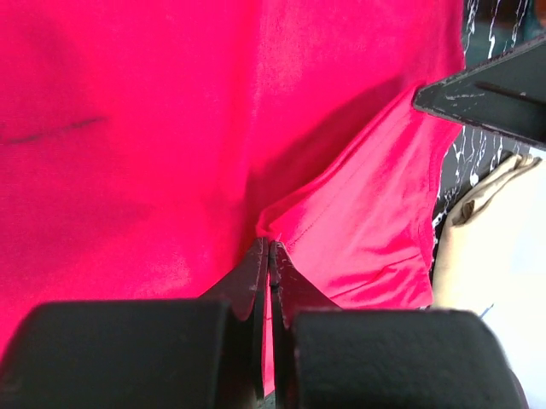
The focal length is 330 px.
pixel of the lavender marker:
Lavender marker not found
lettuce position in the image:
No lettuce visible
line length the surface at (152,210) to the surface at (31,169):
48 mm
lens-to-surface at (200,188) distance:
163 mm
